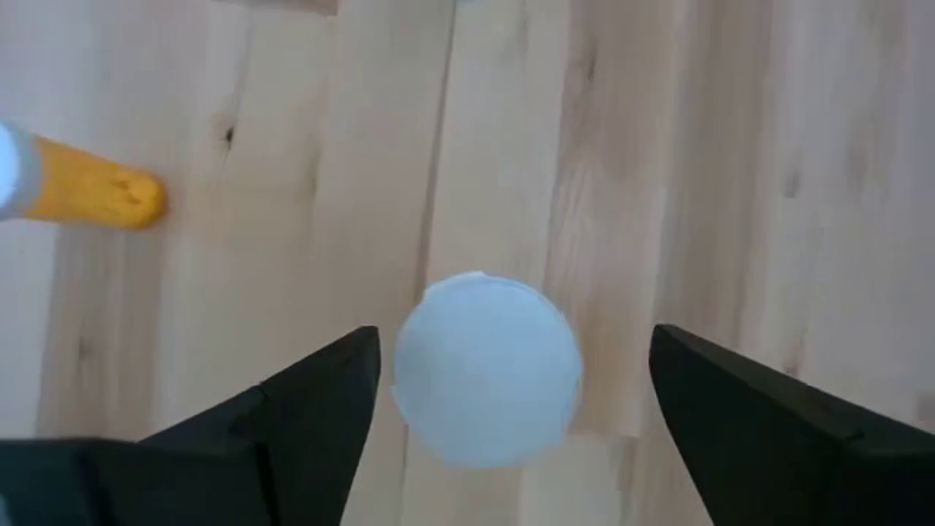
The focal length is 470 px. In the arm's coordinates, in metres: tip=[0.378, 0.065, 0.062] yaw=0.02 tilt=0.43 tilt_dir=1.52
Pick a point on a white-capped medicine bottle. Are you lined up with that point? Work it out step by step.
White-capped medicine bottle: at (487, 370)
Spot straight below the gripper: (519, 343)
Error right in the image ~ -0.008 m
Error up in the image ~ -0.006 m
Image right, in the arm's axes = (cos(yaw), sin(yaw)) = (cos(0.02), sin(0.02)) = (1.000, 0.020)
Image up, in the arm's axes = (-sin(yaw), cos(yaw)) = (-0.020, 1.000)
Move = error right * image right + error up * image up = -0.008 * (1.000, 0.020) + (-0.006) * (-0.020, 1.000) = (-0.008, -0.006) m
Goal = tip + move = (0.378, 0.065) + (-0.008, -0.006) = (0.370, 0.059) m
Length of the move = sqrt((-0.008)**2 + (-0.006)**2) = 0.010 m
Lined up (within 0.02 m)? 0.010 < 0.02, so yes
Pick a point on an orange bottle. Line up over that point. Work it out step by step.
Orange bottle: at (81, 193)
Spot straight below the gripper: (519, 343)
Error right in the image ~ -0.122 m
Error up in the image ~ 0.040 m
Image right, in the arm's axes = (cos(yaw), sin(yaw)) = (cos(0.02), sin(0.02)) = (1.000, 0.020)
Image up, in the arm's axes = (-sin(yaw), cos(yaw)) = (-0.020, 1.000)
Move = error right * image right + error up * image up = -0.122 * (1.000, 0.020) + 0.040 * (-0.020, 1.000) = (-0.123, 0.038) m
Goal = tip + move = (0.378, 0.065) + (-0.123, 0.038) = (0.255, 0.103) m
Length of the move = sqrt((-0.123)**2 + 0.038**2) = 0.129 m
Lined up before moving (within 0.02 m)? 0.129 >= 0.02, so no
